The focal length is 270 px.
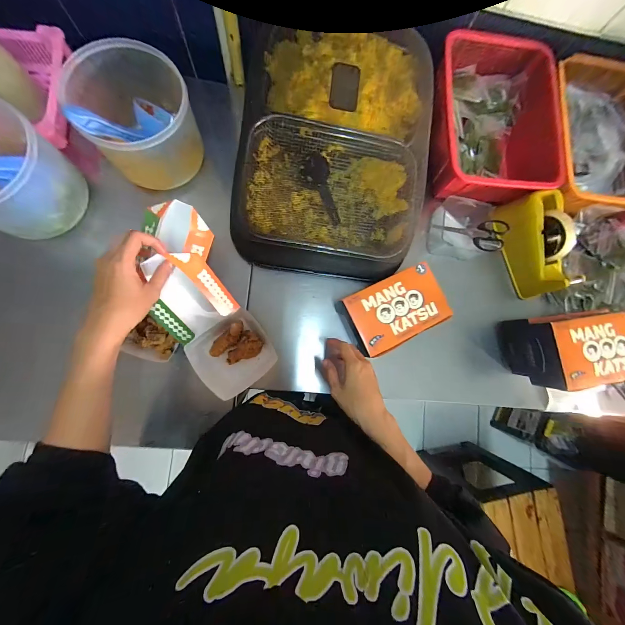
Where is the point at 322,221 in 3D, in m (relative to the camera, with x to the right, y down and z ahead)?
(0.019, -0.172, 0.509)

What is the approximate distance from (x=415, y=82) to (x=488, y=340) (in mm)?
516

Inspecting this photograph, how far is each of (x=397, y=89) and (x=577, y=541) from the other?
6.370ft

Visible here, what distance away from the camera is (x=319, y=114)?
0.462 metres

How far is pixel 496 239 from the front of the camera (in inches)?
20.03

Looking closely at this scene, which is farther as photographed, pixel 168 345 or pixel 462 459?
pixel 462 459

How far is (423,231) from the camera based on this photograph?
0.560m

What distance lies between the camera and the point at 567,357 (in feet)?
1.414

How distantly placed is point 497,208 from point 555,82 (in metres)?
0.249

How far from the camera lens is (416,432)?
138.2 cm

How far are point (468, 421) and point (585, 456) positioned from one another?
46.4 cm

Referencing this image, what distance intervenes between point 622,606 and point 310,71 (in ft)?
6.929

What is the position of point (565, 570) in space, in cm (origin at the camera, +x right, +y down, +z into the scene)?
(88.8, 90.6, 94.0)

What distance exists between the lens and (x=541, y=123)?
21.47 inches

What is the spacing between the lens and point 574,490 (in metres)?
1.243

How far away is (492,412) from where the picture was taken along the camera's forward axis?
1441 mm

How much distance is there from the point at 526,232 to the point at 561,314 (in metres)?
0.201

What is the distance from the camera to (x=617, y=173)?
0.559 meters

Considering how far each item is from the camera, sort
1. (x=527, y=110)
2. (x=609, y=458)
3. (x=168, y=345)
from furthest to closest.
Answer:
(x=609, y=458) → (x=527, y=110) → (x=168, y=345)

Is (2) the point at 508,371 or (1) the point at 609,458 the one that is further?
(1) the point at 609,458

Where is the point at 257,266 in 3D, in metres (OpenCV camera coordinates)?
(-0.104, -0.087, 0.511)

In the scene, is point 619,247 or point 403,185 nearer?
point 403,185

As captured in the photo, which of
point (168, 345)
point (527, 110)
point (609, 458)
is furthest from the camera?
point (609, 458)
